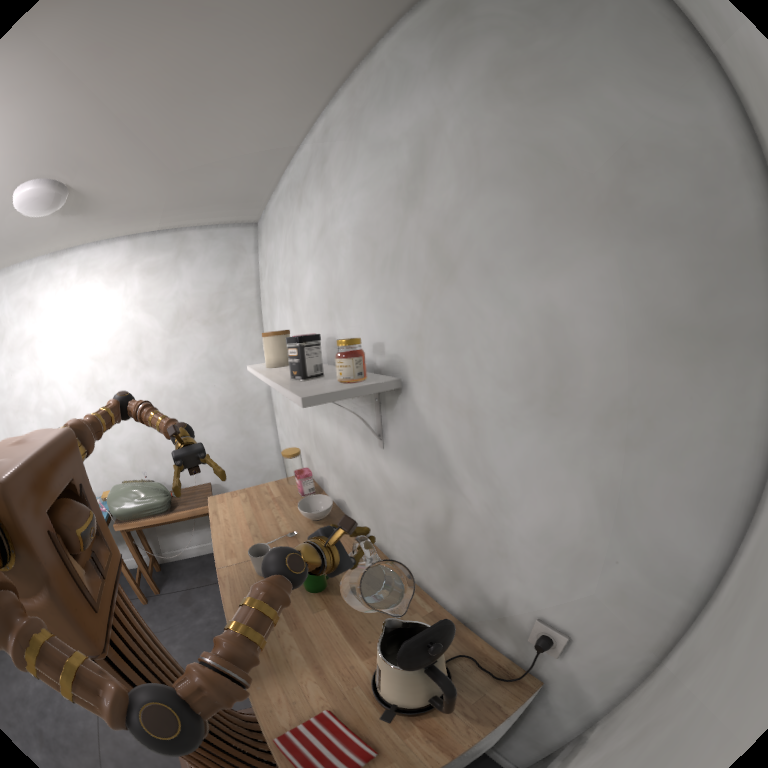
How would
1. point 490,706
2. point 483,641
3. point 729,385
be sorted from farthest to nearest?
point 483,641 → point 490,706 → point 729,385

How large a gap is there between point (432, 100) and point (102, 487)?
2771 millimetres

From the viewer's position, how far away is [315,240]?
3.400ft

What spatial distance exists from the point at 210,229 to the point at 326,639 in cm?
238.0

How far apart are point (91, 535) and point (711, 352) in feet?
3.037

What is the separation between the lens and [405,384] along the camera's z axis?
0.709 metres

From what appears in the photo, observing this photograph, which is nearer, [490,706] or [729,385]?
[729,385]

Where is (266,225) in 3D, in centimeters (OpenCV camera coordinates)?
(-74.9, -101.1, 170.9)

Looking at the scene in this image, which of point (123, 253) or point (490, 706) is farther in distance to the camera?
point (123, 253)

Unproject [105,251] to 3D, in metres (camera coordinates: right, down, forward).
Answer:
(-1.911, -0.909, 1.383)

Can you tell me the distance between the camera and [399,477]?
80.3 centimetres

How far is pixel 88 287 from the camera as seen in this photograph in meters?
1.359

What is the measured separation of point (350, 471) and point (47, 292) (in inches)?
94.58

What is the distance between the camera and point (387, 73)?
0.514 meters

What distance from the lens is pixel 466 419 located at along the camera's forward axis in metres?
0.558

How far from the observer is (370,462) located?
939mm

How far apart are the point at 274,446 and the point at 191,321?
1.117m

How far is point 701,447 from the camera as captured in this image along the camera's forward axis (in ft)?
0.703

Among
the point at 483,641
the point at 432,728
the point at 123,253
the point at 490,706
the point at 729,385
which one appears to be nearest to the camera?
the point at 729,385

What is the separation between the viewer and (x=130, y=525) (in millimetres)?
1339

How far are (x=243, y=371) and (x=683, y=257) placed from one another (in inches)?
90.35

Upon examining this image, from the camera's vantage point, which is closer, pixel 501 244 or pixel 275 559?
pixel 275 559

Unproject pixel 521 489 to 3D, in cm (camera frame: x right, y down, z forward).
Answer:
(23.0, 17.6, 46.5)
